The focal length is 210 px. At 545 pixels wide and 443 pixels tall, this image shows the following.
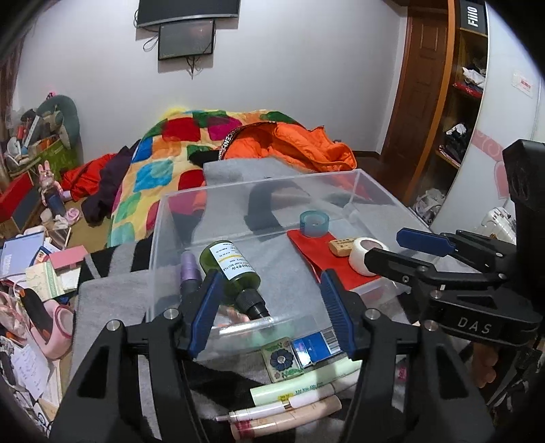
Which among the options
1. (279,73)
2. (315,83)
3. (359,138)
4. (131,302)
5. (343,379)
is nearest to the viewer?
(343,379)

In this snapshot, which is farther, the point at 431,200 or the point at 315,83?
the point at 315,83

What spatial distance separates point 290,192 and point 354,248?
0.338ft

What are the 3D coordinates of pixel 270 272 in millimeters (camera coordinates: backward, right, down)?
(-225, -3, 57)

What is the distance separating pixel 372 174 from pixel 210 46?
1.918m

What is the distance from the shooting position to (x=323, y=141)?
65.0 centimetres

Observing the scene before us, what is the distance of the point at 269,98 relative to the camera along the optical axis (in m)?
1.541

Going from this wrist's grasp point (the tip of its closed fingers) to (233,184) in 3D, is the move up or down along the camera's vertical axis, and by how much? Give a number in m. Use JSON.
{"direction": "up", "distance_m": 0.073}

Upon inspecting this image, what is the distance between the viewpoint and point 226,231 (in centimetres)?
25.9

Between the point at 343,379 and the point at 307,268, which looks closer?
the point at 343,379

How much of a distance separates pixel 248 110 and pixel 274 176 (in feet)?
4.740

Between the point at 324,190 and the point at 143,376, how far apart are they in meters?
0.292

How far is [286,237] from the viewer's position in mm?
267

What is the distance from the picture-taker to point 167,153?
0.615m

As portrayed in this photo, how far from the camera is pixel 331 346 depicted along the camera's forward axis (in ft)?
0.502

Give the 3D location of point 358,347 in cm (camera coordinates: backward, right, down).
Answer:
(-6.1, 3.1, 4.6)

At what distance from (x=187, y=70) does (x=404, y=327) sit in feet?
5.673

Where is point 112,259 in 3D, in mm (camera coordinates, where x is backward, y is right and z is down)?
(-215, -213, 53)

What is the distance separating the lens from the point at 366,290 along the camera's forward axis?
12.9 cm

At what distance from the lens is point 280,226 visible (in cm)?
28.1

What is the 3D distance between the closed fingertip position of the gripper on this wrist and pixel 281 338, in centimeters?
6.4

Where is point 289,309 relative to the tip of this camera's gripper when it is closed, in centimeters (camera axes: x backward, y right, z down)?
(-6.1, 1.7, 5.3)

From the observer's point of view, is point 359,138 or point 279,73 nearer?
point 279,73

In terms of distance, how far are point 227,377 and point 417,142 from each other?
2305 millimetres

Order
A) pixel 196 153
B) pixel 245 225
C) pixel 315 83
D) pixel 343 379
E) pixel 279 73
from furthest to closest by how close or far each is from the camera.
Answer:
pixel 315 83 → pixel 279 73 → pixel 196 153 → pixel 245 225 → pixel 343 379

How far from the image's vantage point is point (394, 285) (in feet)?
0.522

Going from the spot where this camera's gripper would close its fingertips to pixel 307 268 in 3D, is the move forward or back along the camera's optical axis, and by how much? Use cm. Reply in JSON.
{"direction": "forward", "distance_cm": 10.0}
